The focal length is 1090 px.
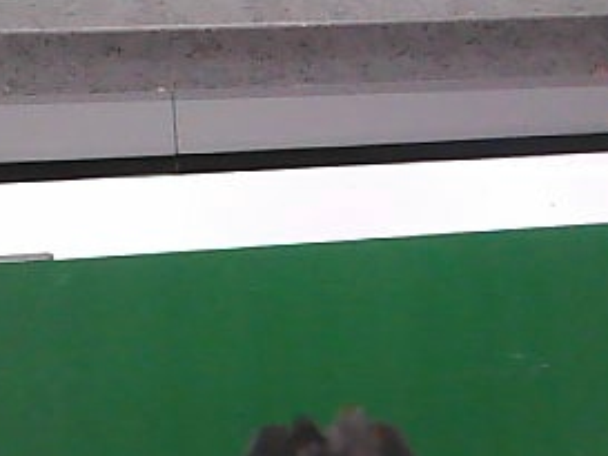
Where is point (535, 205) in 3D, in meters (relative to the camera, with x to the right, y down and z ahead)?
(0.134, -0.013, 0.629)

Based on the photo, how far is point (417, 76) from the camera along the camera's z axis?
2.071ft

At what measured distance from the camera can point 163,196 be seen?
0.631 meters

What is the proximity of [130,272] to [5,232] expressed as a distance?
0.168 m

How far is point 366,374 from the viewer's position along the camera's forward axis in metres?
0.410

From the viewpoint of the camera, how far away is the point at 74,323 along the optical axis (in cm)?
43.3

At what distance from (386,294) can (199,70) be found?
0.223 meters

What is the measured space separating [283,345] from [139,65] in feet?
0.805

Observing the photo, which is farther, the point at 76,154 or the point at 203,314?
the point at 76,154

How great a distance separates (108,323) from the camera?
1.421ft

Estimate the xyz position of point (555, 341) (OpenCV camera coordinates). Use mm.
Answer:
(98, 44, 424)

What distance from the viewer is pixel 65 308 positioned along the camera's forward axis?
44.0cm

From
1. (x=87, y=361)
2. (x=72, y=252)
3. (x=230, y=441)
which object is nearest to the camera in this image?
(x=230, y=441)

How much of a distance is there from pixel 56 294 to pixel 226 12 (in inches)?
9.05

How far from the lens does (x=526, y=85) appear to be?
0.649 metres

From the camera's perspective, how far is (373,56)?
620 mm

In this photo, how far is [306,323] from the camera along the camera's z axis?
1.423 feet

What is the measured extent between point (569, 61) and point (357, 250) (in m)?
0.234

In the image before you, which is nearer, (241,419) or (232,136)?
(241,419)

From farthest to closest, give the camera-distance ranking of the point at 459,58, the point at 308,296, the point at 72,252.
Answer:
the point at 459,58, the point at 72,252, the point at 308,296

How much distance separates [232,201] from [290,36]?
9.9 centimetres

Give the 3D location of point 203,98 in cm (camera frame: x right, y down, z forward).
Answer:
(-5.8, -7.5, 63.5)

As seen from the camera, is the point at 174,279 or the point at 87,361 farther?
the point at 174,279
